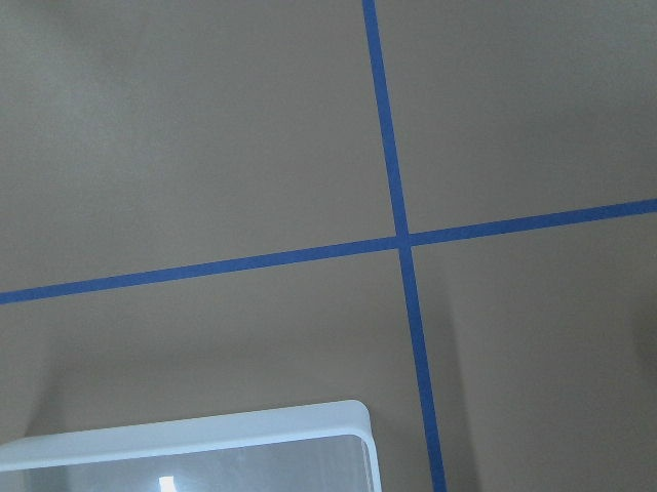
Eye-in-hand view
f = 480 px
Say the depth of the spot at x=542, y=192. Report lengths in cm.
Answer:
Approximately 36.5 cm.
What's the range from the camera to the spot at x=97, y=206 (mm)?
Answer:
About 407 mm from the camera.
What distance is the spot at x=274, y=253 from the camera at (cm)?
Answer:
Roughly 38.7 cm from the viewpoint.
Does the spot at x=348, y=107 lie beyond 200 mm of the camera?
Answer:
Yes.
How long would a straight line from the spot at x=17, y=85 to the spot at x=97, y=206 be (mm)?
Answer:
Roughly 135 mm in a straight line.
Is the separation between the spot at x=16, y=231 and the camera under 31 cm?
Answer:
No.
